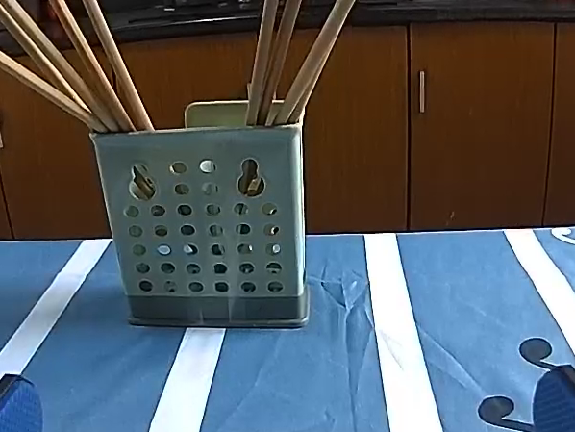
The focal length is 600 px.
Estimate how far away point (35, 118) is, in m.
1.50
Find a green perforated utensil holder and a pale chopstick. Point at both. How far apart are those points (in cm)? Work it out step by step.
Green perforated utensil holder: pixel (207, 212), depth ≈ 37.8 cm
Pale chopstick: pixel (266, 30), depth ≈ 31.2 cm
Offset in the image plane ≈ 10.7 cm
Depth offset = 37.8 − 31.2 = 6.6 cm
Straight-line distance = √(offset in the image plane² + depth offset²) = √(10.7² + 6.6²) = 12.6 cm
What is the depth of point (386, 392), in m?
0.34
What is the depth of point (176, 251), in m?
0.39
